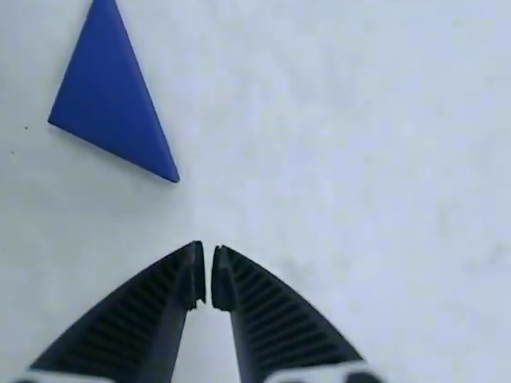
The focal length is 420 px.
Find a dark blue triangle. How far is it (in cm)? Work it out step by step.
Location: (107, 92)
Opposite edges: (50, 114), (144, 80)
Apparent size = √((144 - 50)² + (114 - 80)²) = 100 px
Actual size ≈ 3.3 cm
Depth = focal length · actual size / apparent size = 420 · 3.3 / 100 = 13.9 cm
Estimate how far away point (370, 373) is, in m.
0.078
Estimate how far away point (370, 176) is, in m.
0.145
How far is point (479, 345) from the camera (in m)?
0.160
